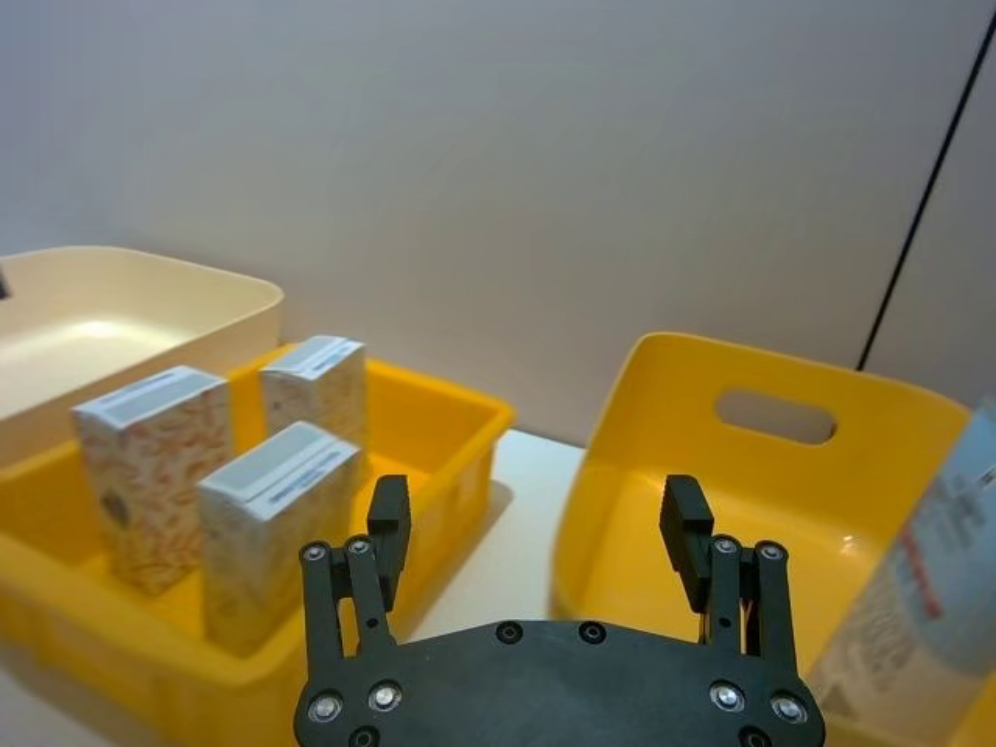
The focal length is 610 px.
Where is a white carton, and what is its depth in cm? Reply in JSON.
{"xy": [157, 434], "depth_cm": 28.4}
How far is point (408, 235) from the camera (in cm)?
48.6
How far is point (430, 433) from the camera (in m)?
0.421
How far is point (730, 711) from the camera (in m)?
0.107
